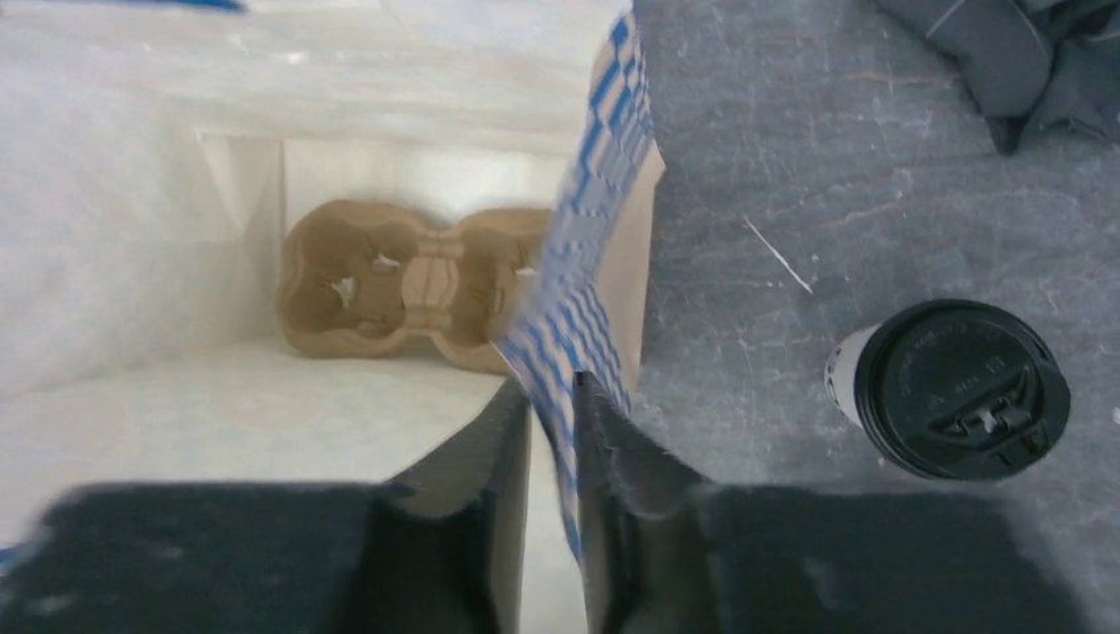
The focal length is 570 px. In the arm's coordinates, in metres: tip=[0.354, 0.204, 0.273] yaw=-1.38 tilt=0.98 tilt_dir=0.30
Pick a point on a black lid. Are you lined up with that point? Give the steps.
Black lid: pixel (962, 390)
Spot straight below the gripper: (613, 372)
Gap right in the picture ≈ 0.170 m
Gap up in the picture ≈ -0.007 m
Picture right, in the arm's axes = (cos(yaw), sin(yaw)) = (cos(-1.38), sin(-1.38)) = (0.190, -0.982)
Picture up, in the arm's axes = (-sin(yaw), cos(yaw)) = (0.982, 0.190)
Move = gap right × picture right + gap up × picture up = 0.170 × (0.190, -0.982) + (-0.007) × (0.982, 0.190) = (0.025, -0.168) m
Goal = tip + move = (0.354, 0.204) + (0.025, -0.168) = (0.379, 0.036) m
Distance to move = √(0.025² + (-0.168)²) = 0.170 m
Lined up (within 0.02 m)? 0.170 ≥ 0.02, so no
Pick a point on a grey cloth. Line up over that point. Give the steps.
Grey cloth: pixel (1032, 49)
Spot straight below the gripper: (613, 372)
Gap right in the picture ≈ 0.259 m
Gap up in the picture ≈ 0.195 m
Picture right, in the arm's axes = (cos(yaw), sin(yaw)) = (cos(-1.38), sin(-1.38)) = (0.190, -0.982)
Picture up, in the arm's axes = (-sin(yaw), cos(yaw)) = (0.982, 0.190)
Move = gap right × picture right + gap up × picture up = 0.259 × (0.190, -0.982) + 0.195 × (0.982, 0.190) = (0.241, -0.217) m
Goal = tip + move = (0.354, 0.204) + (0.241, -0.217) = (0.595, -0.013) m
Distance to move = √(0.241² + (-0.217)²) = 0.324 m
Lined up to begin with (within 0.02 m)? 0.324 ≥ 0.02, so no
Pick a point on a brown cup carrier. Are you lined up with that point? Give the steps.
Brown cup carrier: pixel (464, 264)
Spot straight below the gripper: (613, 372)
Gap right in the picture ≈ -0.091 m
Gap up in the picture ≈ 0.070 m
Picture right, in the arm's axes = (cos(yaw), sin(yaw)) = (cos(-1.38), sin(-1.38)) = (0.190, -0.982)
Picture up, in the arm's axes = (-sin(yaw), cos(yaw)) = (0.982, 0.190)
Move = gap right × picture right + gap up × picture up = -0.091 × (0.190, -0.982) + 0.070 × (0.982, 0.190) = (0.051, 0.103) m
Goal = tip + move = (0.354, 0.204) + (0.051, 0.103) = (0.405, 0.307) m
Distance to move = √(0.051² + 0.103²) = 0.115 m
Lined up (within 0.02 m)? 0.115 ≥ 0.02, so no
